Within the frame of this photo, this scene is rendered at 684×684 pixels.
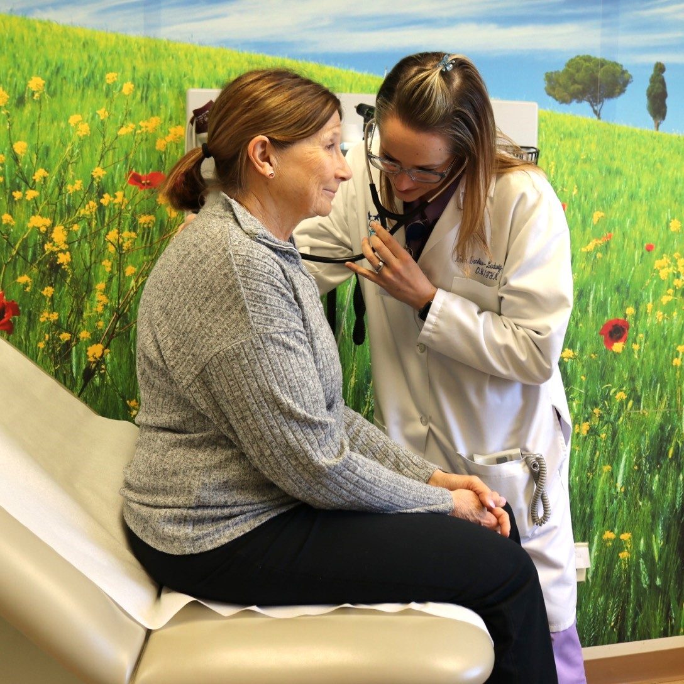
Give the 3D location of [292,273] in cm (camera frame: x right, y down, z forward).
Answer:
(-8, -11, 123)

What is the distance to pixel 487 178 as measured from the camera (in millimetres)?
1521

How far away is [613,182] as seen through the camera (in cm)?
224

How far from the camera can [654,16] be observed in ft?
7.31

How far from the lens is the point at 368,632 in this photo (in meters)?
1.09

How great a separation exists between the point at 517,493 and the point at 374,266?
1.81 ft

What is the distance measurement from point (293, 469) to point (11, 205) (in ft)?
3.54

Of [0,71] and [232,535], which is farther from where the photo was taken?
[0,71]

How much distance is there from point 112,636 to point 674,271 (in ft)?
6.38

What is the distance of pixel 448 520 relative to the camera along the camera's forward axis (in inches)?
49.6

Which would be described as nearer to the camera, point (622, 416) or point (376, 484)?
point (376, 484)

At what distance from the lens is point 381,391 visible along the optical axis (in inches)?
67.9

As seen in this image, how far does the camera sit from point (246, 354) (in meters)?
1.12

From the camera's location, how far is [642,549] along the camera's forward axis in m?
2.36

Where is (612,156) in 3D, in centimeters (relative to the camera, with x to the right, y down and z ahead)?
(78, -54, 223)

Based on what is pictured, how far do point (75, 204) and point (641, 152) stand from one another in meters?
1.59

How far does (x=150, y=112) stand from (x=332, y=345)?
0.88 m

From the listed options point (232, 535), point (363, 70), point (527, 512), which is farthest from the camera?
point (363, 70)

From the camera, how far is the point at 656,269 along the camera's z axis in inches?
90.5

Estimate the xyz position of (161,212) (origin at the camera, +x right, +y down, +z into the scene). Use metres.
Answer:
(-0.44, -0.32, 1.89)

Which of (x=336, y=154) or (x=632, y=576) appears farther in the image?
(x=632, y=576)

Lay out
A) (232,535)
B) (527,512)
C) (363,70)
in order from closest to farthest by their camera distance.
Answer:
(232,535), (527,512), (363,70)

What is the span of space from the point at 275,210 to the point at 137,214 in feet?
2.17
